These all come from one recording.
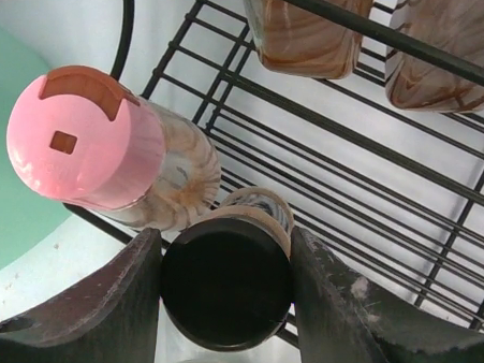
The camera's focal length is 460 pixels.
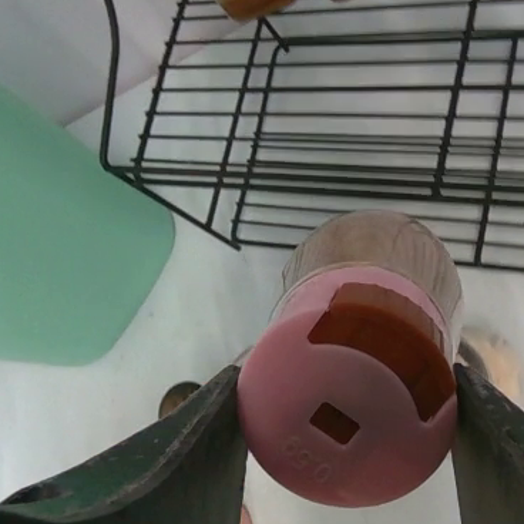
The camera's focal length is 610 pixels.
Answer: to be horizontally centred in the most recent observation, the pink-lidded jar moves left.
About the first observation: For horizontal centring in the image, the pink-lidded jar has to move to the right.
